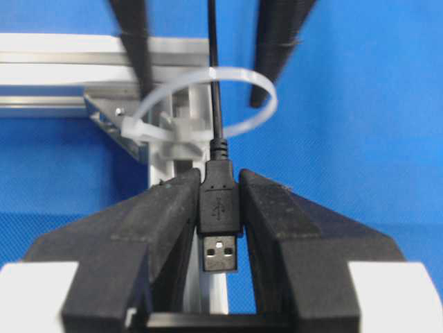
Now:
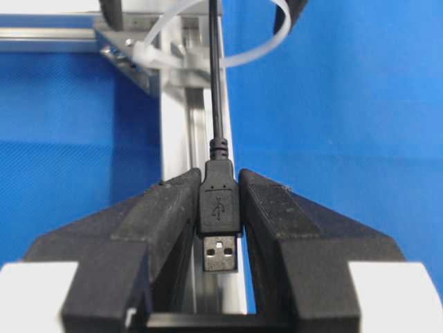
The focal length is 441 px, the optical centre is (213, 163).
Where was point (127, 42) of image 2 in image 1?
[117, 111]
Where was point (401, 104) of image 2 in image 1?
[390, 166]
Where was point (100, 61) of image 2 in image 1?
[90, 127]
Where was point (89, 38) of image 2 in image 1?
[79, 104]
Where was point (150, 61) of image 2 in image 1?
[139, 135]
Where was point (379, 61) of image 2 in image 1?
[368, 122]
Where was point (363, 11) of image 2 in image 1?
[351, 71]
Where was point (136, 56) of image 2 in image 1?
[125, 131]
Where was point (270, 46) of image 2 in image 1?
[258, 121]
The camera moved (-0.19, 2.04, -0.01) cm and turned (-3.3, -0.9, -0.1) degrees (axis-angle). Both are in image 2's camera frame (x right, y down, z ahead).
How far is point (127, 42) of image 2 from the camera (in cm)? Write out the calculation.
Match in image 1: (117, 111)
Lens distortion: small
Corrected for the turn = (117, 111) rotated by (3.3, 0.9, 0.1) degrees = (124, 85)
Disparity in y = 85 − 42 = 43 px
Pixels from centre = 85 − 163 = -78 px
Depth = (focal length × move down − pixels from centre × move ahead) / disparity = (441 × 2.04 − (-78) × (-0.01)) / 43 = (899.64 − 0.78) / 43 = 898.86 / 43 = 20.9 cm
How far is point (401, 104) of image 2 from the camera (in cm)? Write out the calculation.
Match in image 1: (390, 166)
Lens distortion: small
Corrected for the turn = (390, 166) rotated by (3.3, 0.9, 0.1) degrees = (398, 141)
Disparity in y = 141 − 104 = 37 px
Pixels from centre = 141 − 163 = -22 px
Depth = (focal length × move down − pixels from centre × move ahead) / disparity = (441 × 2.04 − (-22) × (-0.01)) / 37 = (899.64 − 0.22) / 37 = 899.42 / 37 = 24.3 cm
